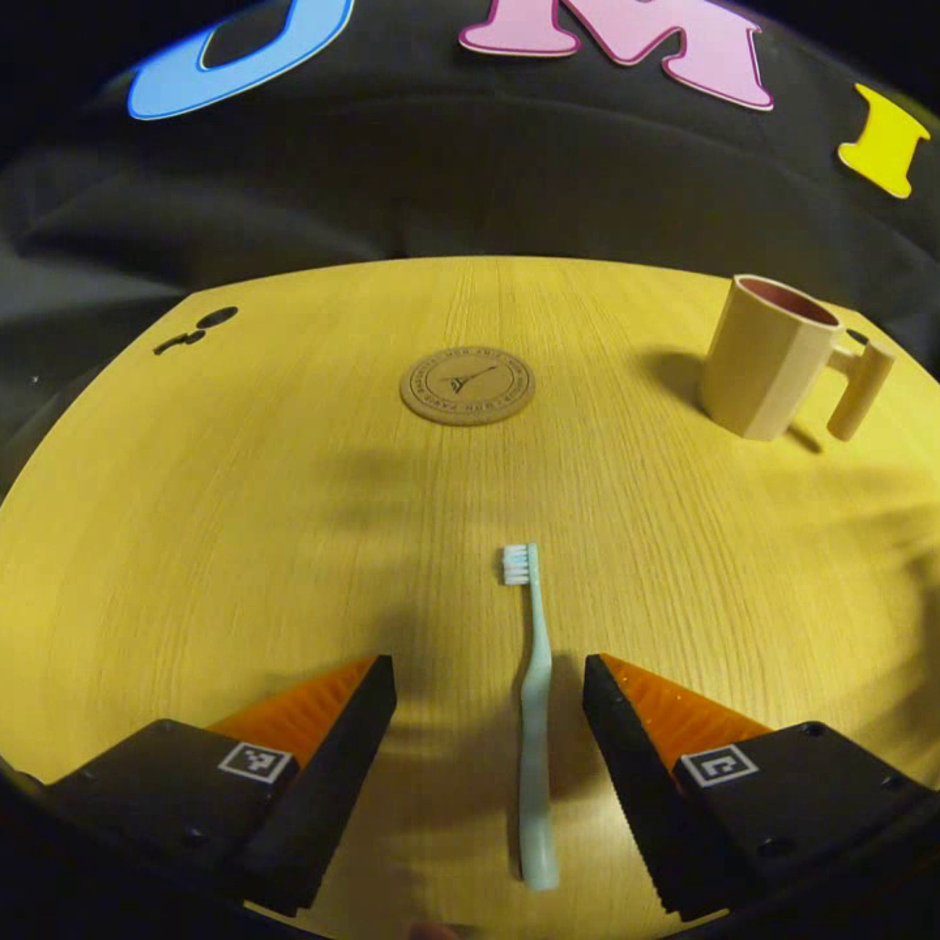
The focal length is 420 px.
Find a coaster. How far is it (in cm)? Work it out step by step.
Pixel: (469, 387)
Endpoints: (401, 385), (533, 385)
Span in the image = 533 - 401 = 132 px
Physical span ≈ 9.2 cm
Depth = focal length · physical span / span in the image = 420 · 9.2 / 132 = 29.3 cm
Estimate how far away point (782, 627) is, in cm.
16.6
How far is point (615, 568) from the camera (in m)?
0.195
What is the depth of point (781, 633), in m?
0.164
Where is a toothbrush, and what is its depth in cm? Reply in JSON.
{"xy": [521, 563], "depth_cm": 19.1}
